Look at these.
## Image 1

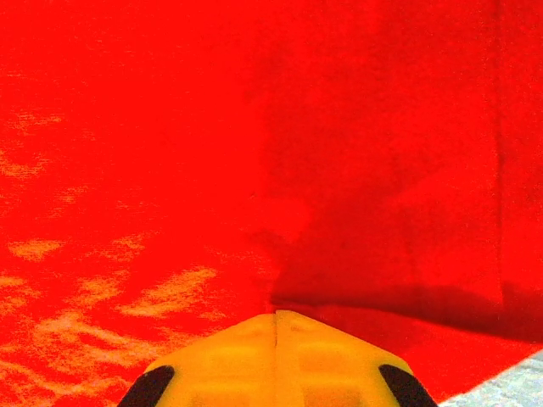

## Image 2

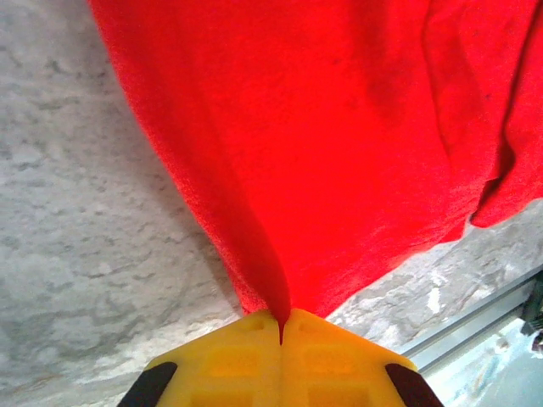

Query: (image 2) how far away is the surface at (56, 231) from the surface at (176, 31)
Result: 2.0 inches
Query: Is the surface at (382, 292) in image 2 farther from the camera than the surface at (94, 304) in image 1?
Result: Yep
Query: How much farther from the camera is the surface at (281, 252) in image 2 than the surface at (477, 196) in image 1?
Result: 1.0 inches
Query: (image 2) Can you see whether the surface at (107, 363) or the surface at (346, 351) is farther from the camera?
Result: The surface at (107, 363)
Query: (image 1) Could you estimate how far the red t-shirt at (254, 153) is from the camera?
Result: 3.0 inches
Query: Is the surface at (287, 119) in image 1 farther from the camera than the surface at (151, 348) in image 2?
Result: Nope
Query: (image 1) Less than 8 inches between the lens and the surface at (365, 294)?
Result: Yep
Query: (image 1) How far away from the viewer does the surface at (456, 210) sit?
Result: 3.1 inches
